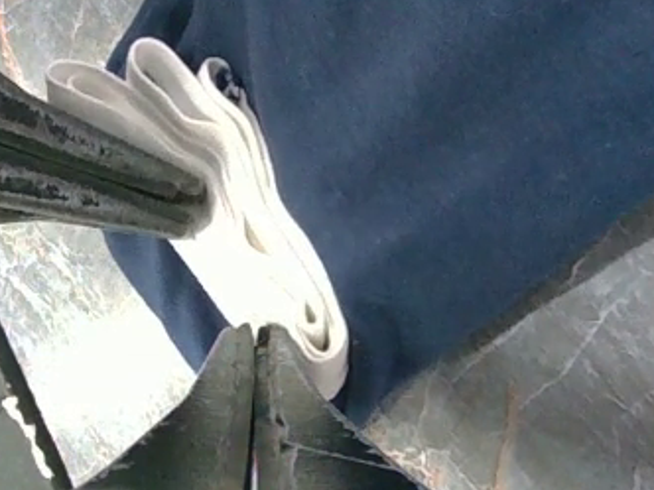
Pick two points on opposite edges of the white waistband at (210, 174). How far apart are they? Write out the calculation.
Actual size ≈ 6.2 cm
Edges: (126, 71), (348, 345)
Size in pixels = √((348 - 126)² + (345 - 71)²) = 353 px
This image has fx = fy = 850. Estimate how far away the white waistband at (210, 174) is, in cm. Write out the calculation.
Distance = focal length · actual size / size in pixels = 850 · 6.2 / 353 = 14.9 cm
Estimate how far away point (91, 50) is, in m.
0.187
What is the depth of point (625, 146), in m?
0.113
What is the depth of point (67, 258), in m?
0.201
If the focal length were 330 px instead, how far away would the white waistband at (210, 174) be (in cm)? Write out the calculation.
Distance = focal length · actual size / size in pixels = 330 · 6.2 / 353 = 5.8 cm
